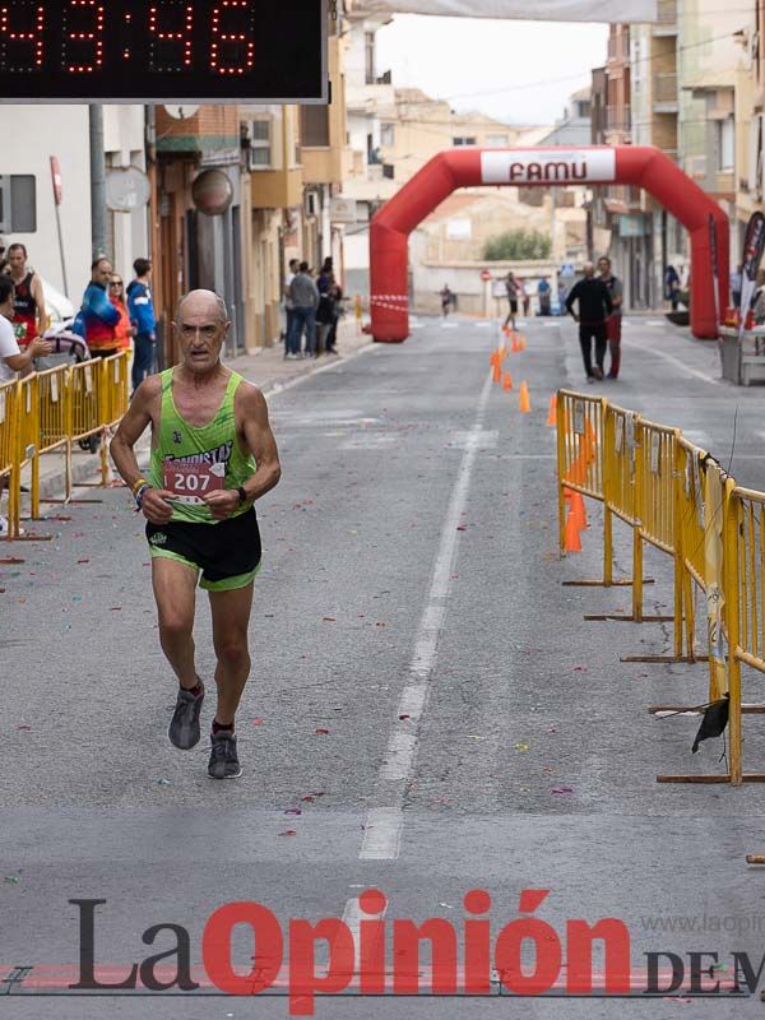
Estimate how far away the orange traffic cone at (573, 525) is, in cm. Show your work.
Endpoints: (576, 497), (573, 552)
Real span ≈ 37.7 cm
Span in pixels = √((576 − 573)² + (552 − 497)²) = 55 px
Focal length ≈ 2340 px
Depth = focal length × real span ÷ span in pixels = 2340 × 37.7 ÷ 55 = 1604.0 cm
